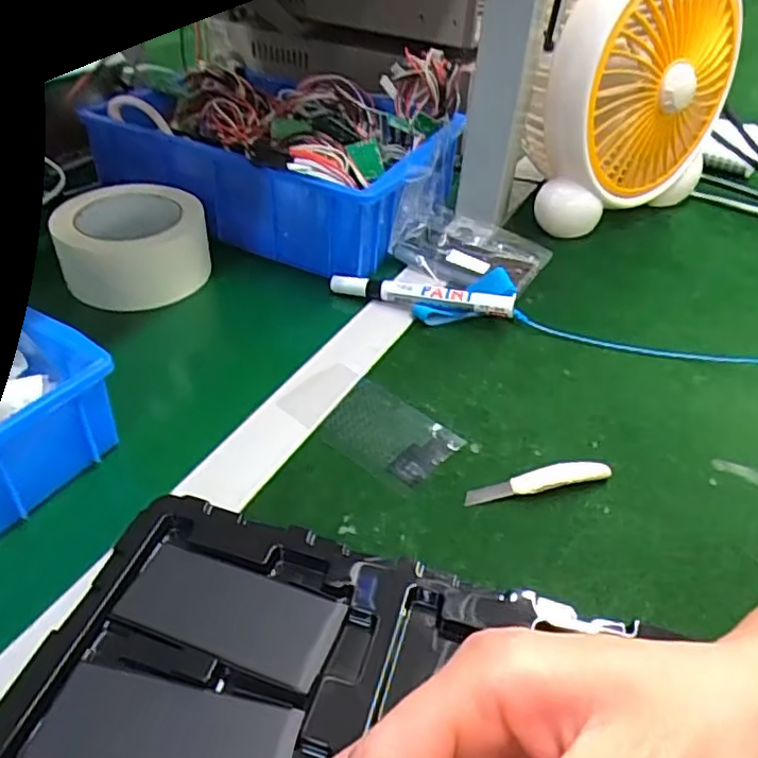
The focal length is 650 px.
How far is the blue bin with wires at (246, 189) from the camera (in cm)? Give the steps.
Edges: (97, 178), (452, 187)
Actual size across the line of sight ≈ 31.7 cm
Size in the image = √((452 − 97)² + (187 − 178)²) = 355 px
Distance from the camera = focal length × actual size ÷ size in the image = 650 × 31.7 ÷ 355 = 58.0 cm
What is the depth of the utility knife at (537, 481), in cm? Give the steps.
Edges: (465, 495), (609, 465)
Actual size across the line of sight ≈ 8.4 cm
Size in the image = √((609 − 465)² + (495 − 465)²) = 147 px
Distance from the camera = focal length × actual size ÷ size in the image = 650 × 8.4 ÷ 147 = 37.1 cm
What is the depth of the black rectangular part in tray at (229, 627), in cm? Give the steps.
Edges: (136, 577), (328, 651)
Actual size across the line of sight ≈ 9.4 cm
Size in the image = √((328 − 136)² + (651 − 577)²) = 206 px
Distance from the camera = focal length × actual size ÷ size in the image = 650 × 9.4 ÷ 206 = 29.7 cm
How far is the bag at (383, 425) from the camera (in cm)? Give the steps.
Edges: (337, 404), (436, 468)
Actual size across the line of sight ≈ 7.4 cm
Size in the image = √((436 − 337)² + (468 − 404)²) = 118 px
Distance from the camera = focal length × actual size ÷ size in the image = 650 × 7.4 ÷ 118 = 40.8 cm
